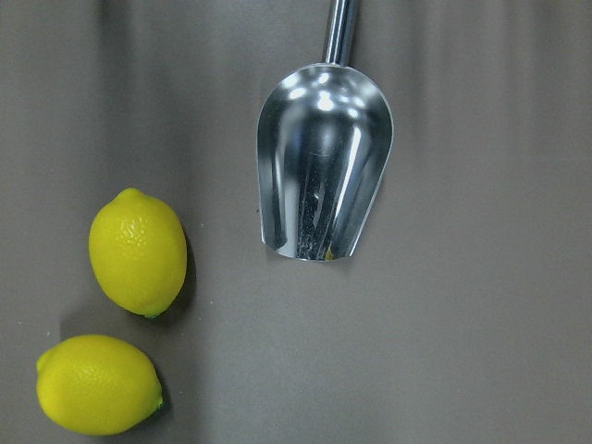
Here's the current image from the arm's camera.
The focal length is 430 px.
The metal scoop at <324, 167> to the surface at <263, 51>, how far? Report lengths in inches. Format: JSON
=> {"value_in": 4.2}
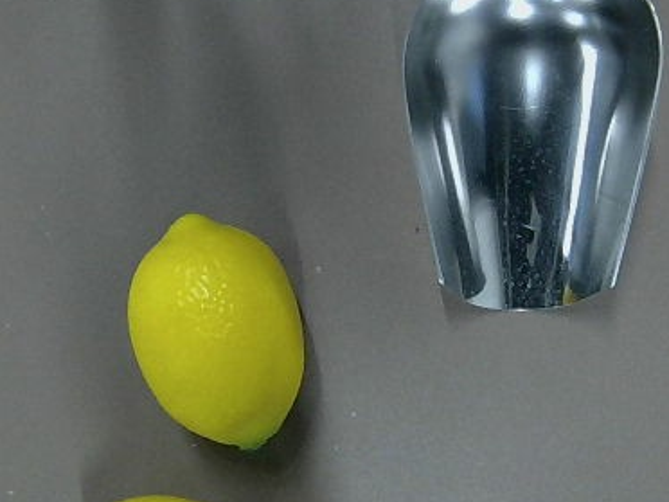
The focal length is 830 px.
The surface at <193, 62> to the shiny metal scoop at <535, 128>, how far? Report lengths in inches. Format: JSON
=> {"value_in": 5.9}
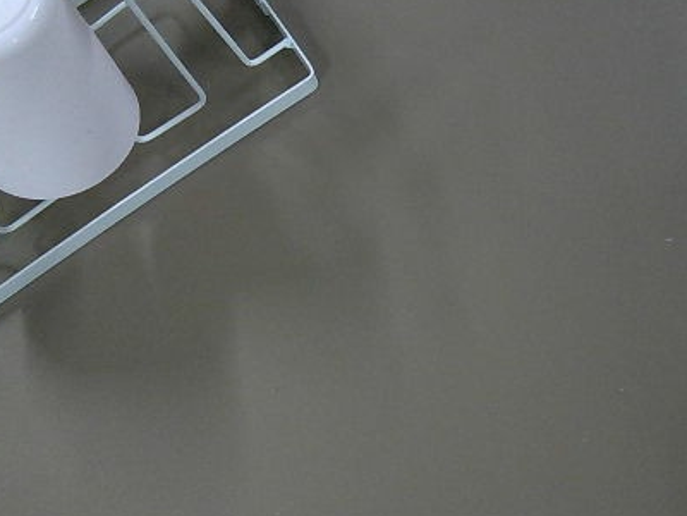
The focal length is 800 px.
The surface at <35, 277> to the surface at <600, 184>, how far? Report lengths in inches. Format: JSON
=> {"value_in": 12.0}
